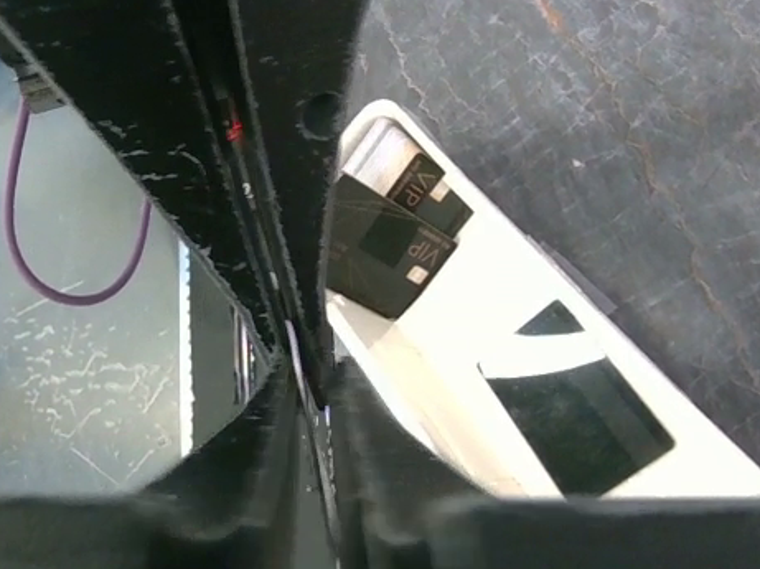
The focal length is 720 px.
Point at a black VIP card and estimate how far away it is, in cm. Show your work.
Pixel: (389, 253)
Opposite edges: (347, 295), (400, 206)
Size in the image = √((400 - 347)² + (295 - 206)²) = 104 px
Real size ≈ 5.6 cm
Depth = focal length × real size / size in the image = 720 × 5.6 / 104 = 38.8 cm
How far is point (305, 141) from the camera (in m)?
0.123
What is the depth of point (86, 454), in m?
0.551
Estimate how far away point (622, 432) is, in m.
0.312
